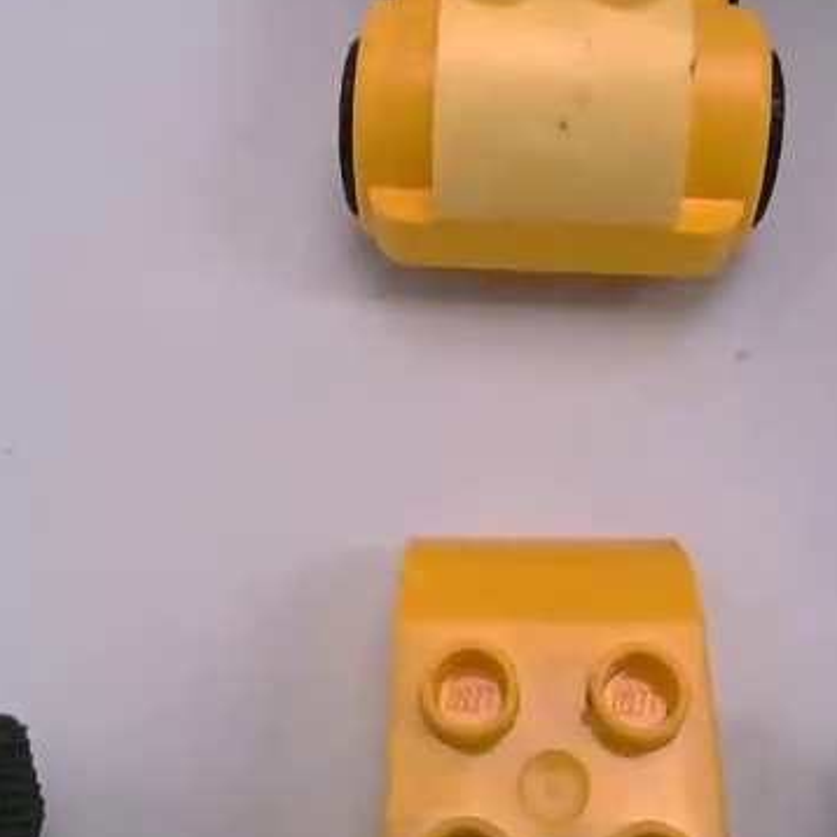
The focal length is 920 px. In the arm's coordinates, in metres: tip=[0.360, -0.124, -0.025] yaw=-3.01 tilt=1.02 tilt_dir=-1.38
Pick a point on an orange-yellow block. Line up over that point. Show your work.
Orange-yellow block: at (557, 793)
Where the gripper would land: (466, 760)
Gap right in the image ~ 0.009 m
Gap up in the image ~ -0.005 m
Image right, in the arm's axes = (cos(yaw), sin(yaw)) = (cos(-3.01), sin(-3.01)) = (-0.991, -0.131)
Image up, in the arm's axes = (-sin(yaw), cos(yaw)) = (0.131, -0.991)
Move = gap right * image right + gap up * image up = 0.009 * (-0.991, -0.131) + (-0.005) * (0.131, -0.991) = (-0.010, 0.004) m
Target = tip + move = (0.360, -0.124) + (-0.010, 0.004) = (0.350, -0.120) m
Distance to move = sqrt((-0.010)**2 + 0.004**2) = 0.011 m
Lined up before the move (within 0.02 m)? 0.011 < 0.02, so yes
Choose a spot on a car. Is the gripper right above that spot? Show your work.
Car: at (559, 120)
Where the gripper would land: (466, 760)
Gap right in the image ~ 0.015 m
Gap up in the image ~ 0.072 m
Image right, in the arm's axes = (cos(yaw), sin(yaw)) = (cos(-3.01), sin(-3.01)) = (-0.991, -0.131)
Image up, in the arm's axes = (-sin(yaw), cos(yaw)) = (0.131, -0.991)
Move = gap right * image right + gap up * image up = 0.015 * (-0.991, -0.131) + 0.072 * (0.131, -0.991) = (-0.005, -0.073) m
Target = tip + move = (0.360, -0.124) + (-0.005, -0.073) = (0.355, -0.197) m
Distance to move = sqrt((-0.005)**2 + (-0.073)**2) = 0.073 m
Lined up (within 0.02 m)? 0.073 >= 0.02, so no
